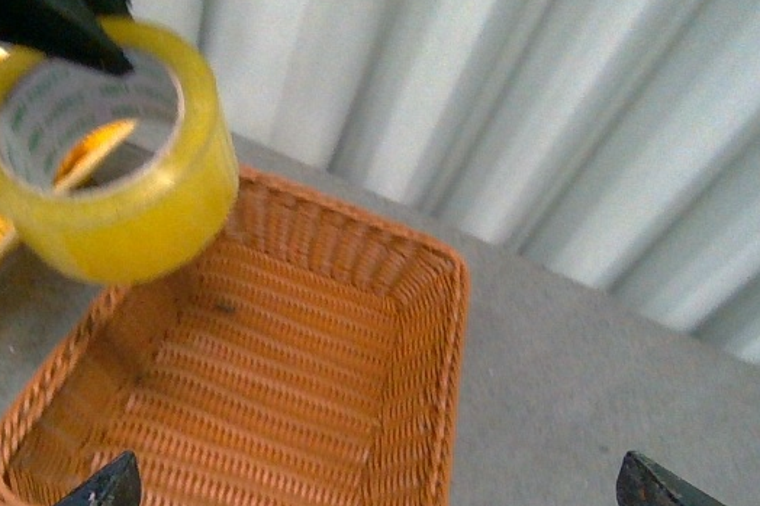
(1) Which half of the frame is the worse place to drop a tool that must not touch the tape, left or right?
a: right
b: left
Solution: b
(2) If the gripper slid straight sideways into the tape, which side of the tape, as the camera sees it, would not take the hit, right or left?
a: right
b: left
Solution: b
